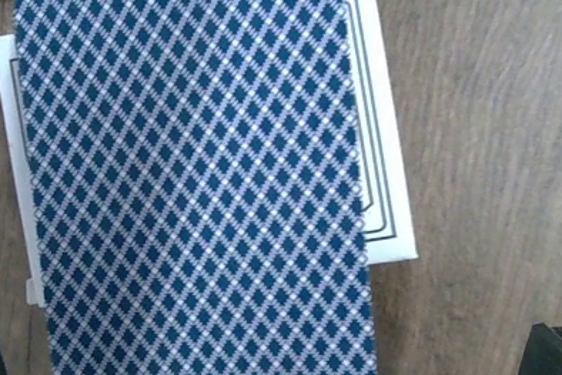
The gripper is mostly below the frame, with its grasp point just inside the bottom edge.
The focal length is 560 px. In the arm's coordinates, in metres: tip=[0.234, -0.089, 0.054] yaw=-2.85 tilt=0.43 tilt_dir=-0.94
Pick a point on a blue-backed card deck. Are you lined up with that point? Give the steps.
Blue-backed card deck: pixel (200, 214)
Where the gripper would land: (271, 348)
Gap right in the picture ≈ -0.012 m
Gap up in the picture ≈ 0.025 m
Picture right, in the arm's axes = (cos(yaw), sin(yaw)) = (cos(-2.85), sin(-2.85)) = (-0.958, -0.287)
Picture up, in the arm's axes = (-sin(yaw), cos(yaw)) = (0.287, -0.958)
Move = gap right * picture right + gap up * picture up = -0.012 * (-0.958, -0.287) + 0.025 * (0.287, -0.958) = (0.019, -0.021) m
New position = tip + move = (0.234, -0.089) + (0.019, -0.021) = (0.253, -0.110) m
Distance to move = sqrt(0.019^2 + (-0.021)^2) = 0.028 m
Lined up (within 0.02 m)? 0.028 >= 0.02, so no
